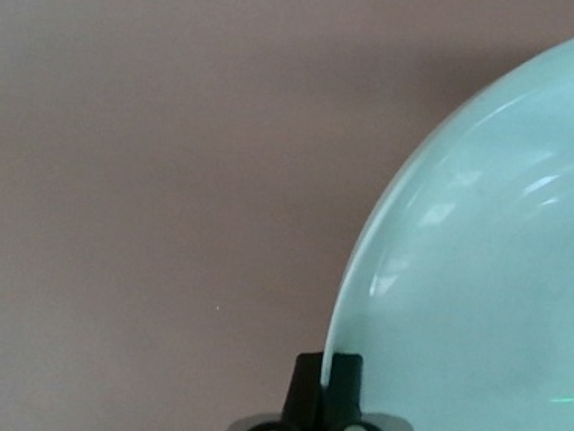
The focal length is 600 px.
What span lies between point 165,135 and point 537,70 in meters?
0.377

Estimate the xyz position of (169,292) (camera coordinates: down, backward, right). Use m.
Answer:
(0.065, -0.541, -0.098)

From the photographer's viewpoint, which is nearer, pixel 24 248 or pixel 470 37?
pixel 470 37

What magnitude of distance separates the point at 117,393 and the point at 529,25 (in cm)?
54.4

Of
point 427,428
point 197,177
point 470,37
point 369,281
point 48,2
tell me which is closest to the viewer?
point 369,281

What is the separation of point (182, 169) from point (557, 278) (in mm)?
356

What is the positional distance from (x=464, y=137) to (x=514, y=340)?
2.56 inches

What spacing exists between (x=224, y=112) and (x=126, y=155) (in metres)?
0.128

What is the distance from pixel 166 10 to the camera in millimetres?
437

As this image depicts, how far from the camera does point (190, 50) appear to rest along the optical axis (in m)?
0.434

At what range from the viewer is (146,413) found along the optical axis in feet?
2.058

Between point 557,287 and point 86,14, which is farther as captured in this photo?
point 86,14

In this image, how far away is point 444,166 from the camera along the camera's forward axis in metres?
0.146

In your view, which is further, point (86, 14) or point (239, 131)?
point (86, 14)

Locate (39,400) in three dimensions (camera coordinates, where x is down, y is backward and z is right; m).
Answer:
(0.217, -0.777, -0.289)

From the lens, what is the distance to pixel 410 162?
14.1cm

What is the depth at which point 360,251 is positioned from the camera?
0.477ft

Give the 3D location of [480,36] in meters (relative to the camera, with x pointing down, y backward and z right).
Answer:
(-0.093, -0.296, 0.100)

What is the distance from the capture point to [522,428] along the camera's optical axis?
0.182 metres

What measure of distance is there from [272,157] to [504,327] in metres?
0.268

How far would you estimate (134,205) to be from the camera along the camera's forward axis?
535 millimetres

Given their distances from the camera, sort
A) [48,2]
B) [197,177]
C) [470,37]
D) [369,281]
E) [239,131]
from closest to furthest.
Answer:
[369,281] < [470,37] < [239,131] < [197,177] < [48,2]

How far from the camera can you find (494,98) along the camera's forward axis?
0.139m
